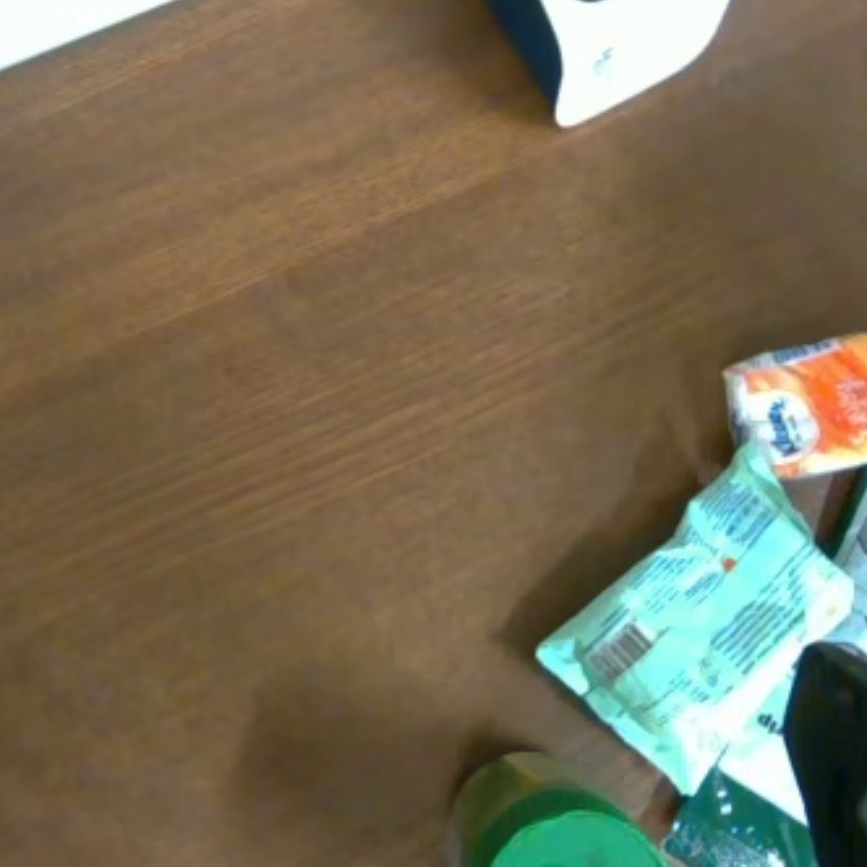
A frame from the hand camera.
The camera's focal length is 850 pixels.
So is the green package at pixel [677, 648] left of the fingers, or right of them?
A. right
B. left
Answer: A. right
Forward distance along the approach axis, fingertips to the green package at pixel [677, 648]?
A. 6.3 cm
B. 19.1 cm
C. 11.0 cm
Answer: B. 19.1 cm
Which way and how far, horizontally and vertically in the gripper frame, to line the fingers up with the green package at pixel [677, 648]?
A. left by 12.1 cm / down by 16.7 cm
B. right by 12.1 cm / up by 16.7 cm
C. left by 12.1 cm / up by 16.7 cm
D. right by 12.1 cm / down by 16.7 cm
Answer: D. right by 12.1 cm / down by 16.7 cm
